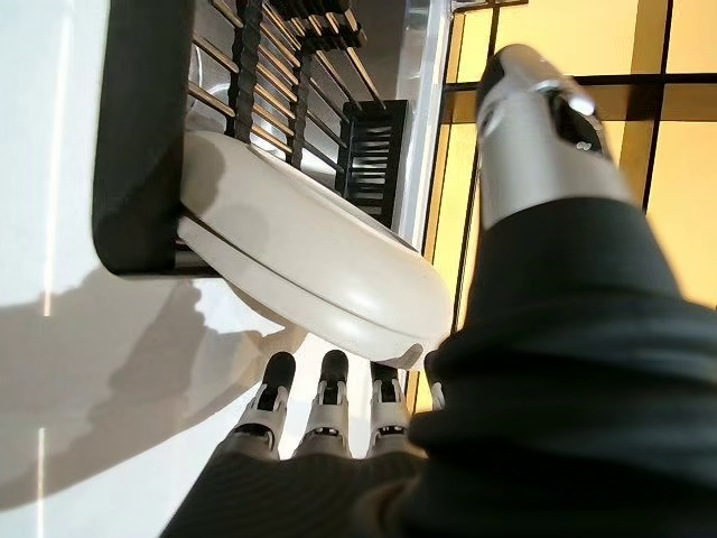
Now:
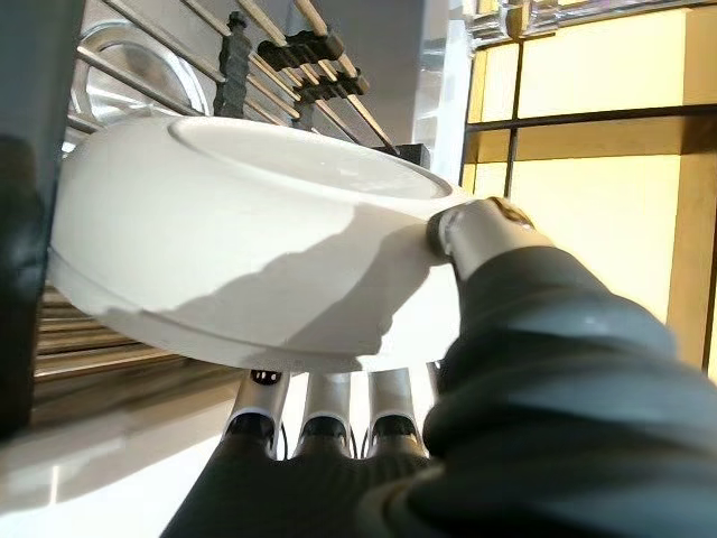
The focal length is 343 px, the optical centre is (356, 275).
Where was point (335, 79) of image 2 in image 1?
[338, 31]
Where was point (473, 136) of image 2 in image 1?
[449, 96]
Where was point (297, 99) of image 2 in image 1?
[298, 48]
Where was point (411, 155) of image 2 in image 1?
[397, 109]
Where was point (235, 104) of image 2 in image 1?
[252, 51]
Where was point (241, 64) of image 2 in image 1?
[256, 12]
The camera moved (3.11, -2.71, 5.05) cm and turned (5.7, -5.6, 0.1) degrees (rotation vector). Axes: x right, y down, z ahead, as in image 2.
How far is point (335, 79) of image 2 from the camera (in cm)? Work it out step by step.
Match in image 1: (338, 31)
Lens distortion: small
Corrected for the turn = (338, 31) rotated by (-5.7, 5.6, -0.1) degrees = (371, 79)
Parallax in x = 371 - 335 = 36 px
Pixels from centre = 371 - 356 = 15 px
Depth = (focal length * move right - pixels from centre * move ahead) / parallax = (343 * 3.11 - 15 * 5.05) / 36 = (1066.73 - 75.75) / 36 = 990.98 / 36 = 27.5 cm
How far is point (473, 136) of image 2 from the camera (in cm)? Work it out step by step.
Match in image 1: (449, 96)
Lens distortion: small
Corrected for the turn = (449, 96) rotated by (-5.7, 5.6, -0.1) degrees = (481, 132)
Parallax in x = 481 - 473 = 8 px, too small to triangulate
Estimated depth: about 52.4 cm
